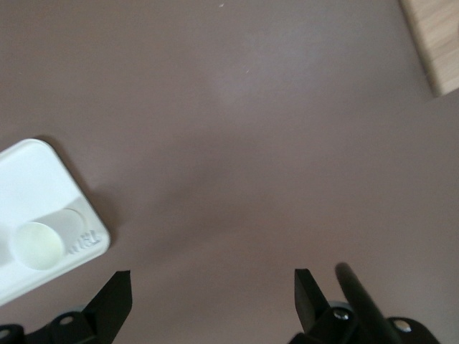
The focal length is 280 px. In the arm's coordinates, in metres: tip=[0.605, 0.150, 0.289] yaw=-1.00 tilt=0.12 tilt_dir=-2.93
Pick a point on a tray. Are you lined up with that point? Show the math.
Tray: pixel (29, 180)
Where the gripper would land: (230, 168)
Error right in the picture ≈ -0.333 m
Error up in the picture ≈ -0.017 m
Picture right, in the arm's axes = (cos(yaw), sin(yaw)) = (cos(-1.00), sin(-1.00)) = (0.540, -0.841)
Picture up, in the arm's axes = (-sin(yaw), cos(yaw)) = (0.841, 0.540)
Move = error right · picture right + error up · picture up = -0.333 · (0.540, -0.841) + (-0.017) · (0.841, 0.540) = (-0.194, 0.271) m
New position = tip + move = (0.605, 0.150) + (-0.194, 0.271) = (0.411, 0.421) m
Distance to move = √((-0.194)² + 0.271²) = 0.333 m
Lined up (within 0.02 m)? 0.333 ≥ 0.02, so no
